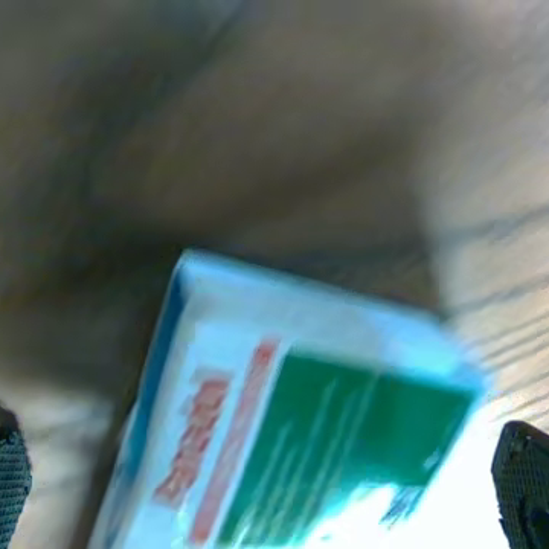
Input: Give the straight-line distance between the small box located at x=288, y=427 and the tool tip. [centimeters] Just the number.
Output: 2.7
